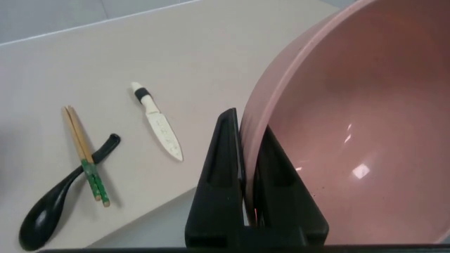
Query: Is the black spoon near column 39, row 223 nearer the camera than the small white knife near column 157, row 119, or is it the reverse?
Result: black spoon
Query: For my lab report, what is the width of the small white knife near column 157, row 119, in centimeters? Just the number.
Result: 2.9
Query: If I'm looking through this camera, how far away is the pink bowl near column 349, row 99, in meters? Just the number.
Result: 0.147
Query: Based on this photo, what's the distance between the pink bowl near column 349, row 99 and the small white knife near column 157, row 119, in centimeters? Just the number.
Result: 32.5
